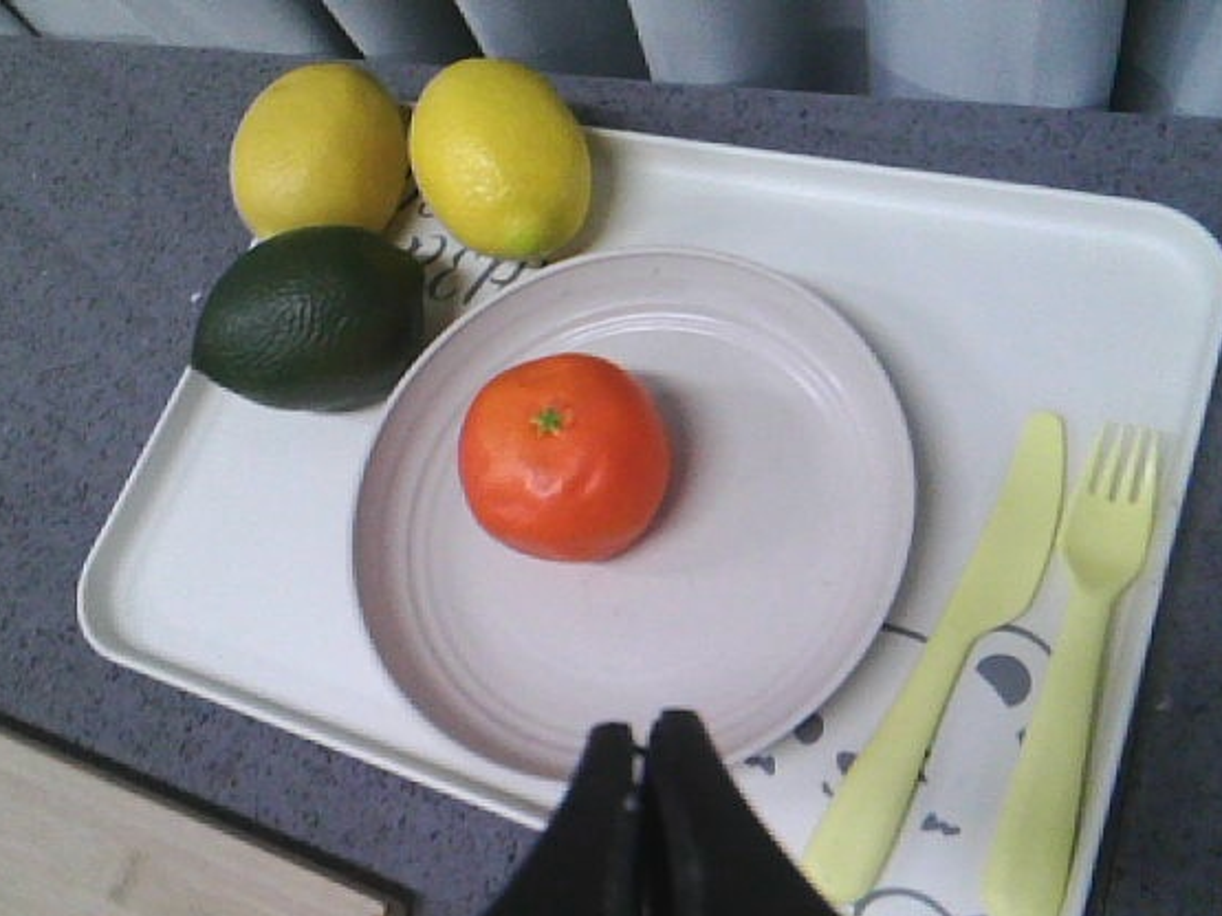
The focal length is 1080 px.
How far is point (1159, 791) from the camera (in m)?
0.314
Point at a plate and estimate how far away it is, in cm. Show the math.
Location: (756, 593)
Edges: (352, 534), (912, 485)
Span in pixels = sqrt((912 - 352)^2 + (534 - 485)^2) = 562 px
Actual span ≈ 19.4 cm
Depth = focal length * actual span / span in pixels = 1080 * 19.4 / 562 = 37.3 cm
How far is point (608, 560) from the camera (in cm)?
38.0
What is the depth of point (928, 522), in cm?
35.6
